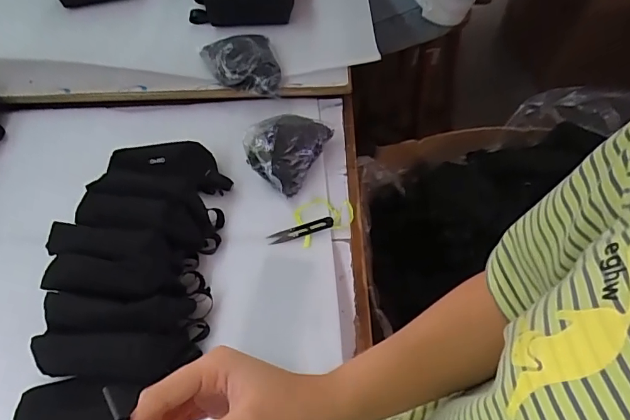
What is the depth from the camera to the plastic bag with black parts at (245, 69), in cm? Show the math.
Edge pixels: (205, 65), (280, 65)
Actual size across the line of sight ~ 14.2 cm
Size in the image = 280 - 205 = 75 px
Focal length ~ 460 px
Depth = focal length * actual size / size in the image = 460 * 14.2 / 75 = 87.1 cm
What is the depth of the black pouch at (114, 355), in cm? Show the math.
Edge pixels: (33, 356), (197, 356)
Actual size across the line of sight ~ 20.2 cm
Size in the image = 197 - 33 = 164 px
Depth = focal length * actual size / size in the image = 460 * 20.2 / 164 = 56.7 cm
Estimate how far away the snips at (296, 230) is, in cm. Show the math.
Edge pixels: (268, 238), (333, 218)
Actual size across the line of sight ~ 10.4 cm
Size in the image = sqrt((333 - 268)**2 + (238 - 218)**2) = 68 px
Depth = focal length * actual size / size in the image = 460 * 10.4 / 68 = 70.4 cm
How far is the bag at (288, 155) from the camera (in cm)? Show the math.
Edge pixels: (315, 119), (273, 188)
Actual size across the line of sight ~ 13.4 cm
Size in the image = sqrt((315 - 273)**2 + (188 - 119)**2) = 81 px
Depth = focal length * actual size / size in the image = 460 * 13.4 / 81 = 76.1 cm
